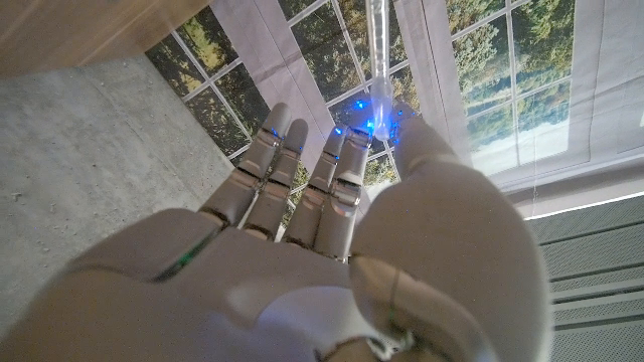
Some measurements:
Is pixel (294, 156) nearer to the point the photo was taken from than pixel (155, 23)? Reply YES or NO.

YES.

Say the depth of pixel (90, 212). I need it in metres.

0.408

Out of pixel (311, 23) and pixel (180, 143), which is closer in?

pixel (311, 23)

